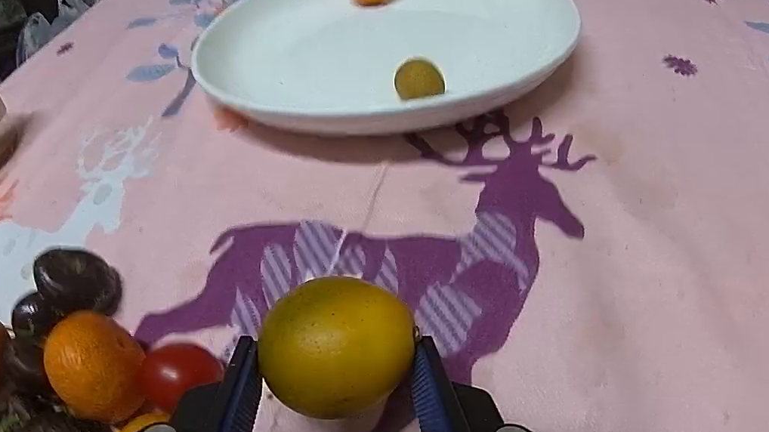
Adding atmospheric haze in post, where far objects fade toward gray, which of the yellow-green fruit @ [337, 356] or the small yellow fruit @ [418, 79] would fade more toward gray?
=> the small yellow fruit
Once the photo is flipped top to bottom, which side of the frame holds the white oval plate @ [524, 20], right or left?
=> right
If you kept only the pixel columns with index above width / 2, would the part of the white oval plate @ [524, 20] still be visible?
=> yes
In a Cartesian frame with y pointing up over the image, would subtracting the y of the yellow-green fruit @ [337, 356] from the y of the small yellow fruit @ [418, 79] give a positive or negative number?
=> positive
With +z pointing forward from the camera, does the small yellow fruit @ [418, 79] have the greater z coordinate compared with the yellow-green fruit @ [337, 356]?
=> yes
